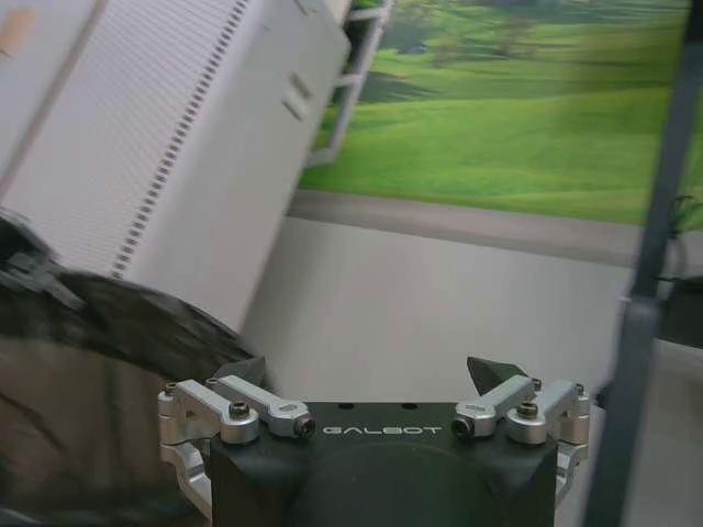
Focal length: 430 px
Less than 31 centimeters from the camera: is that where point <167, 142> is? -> no
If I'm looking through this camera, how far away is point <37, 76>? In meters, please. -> ~1.048 meters
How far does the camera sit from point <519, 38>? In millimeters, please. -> ~1044 millimeters
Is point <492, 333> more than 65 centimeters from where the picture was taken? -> yes
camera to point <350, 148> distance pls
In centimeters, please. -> ~117.5 centimeters
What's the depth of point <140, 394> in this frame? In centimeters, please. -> ~36.1 centimeters
